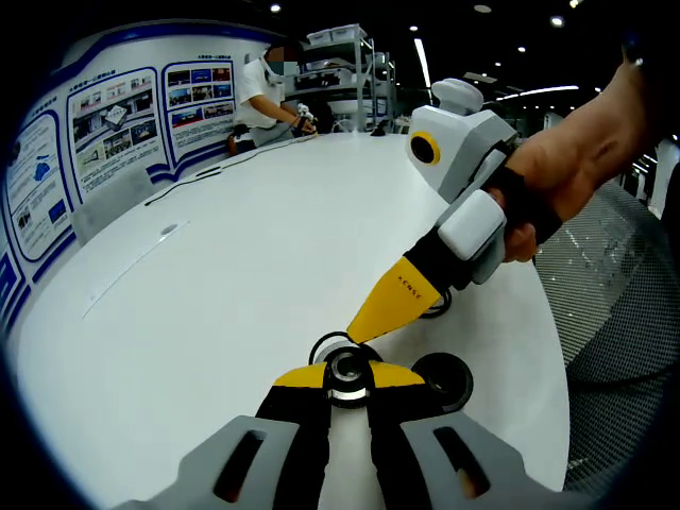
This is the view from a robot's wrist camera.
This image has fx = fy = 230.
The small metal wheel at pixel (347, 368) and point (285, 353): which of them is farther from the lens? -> point (285, 353)
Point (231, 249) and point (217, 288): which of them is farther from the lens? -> point (231, 249)
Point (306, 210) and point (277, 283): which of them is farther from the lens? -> point (306, 210)
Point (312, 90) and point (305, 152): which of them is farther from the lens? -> point (312, 90)
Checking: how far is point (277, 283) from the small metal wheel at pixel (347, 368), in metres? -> 0.117
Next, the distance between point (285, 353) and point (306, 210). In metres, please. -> 0.244
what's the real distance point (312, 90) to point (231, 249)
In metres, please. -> 2.406
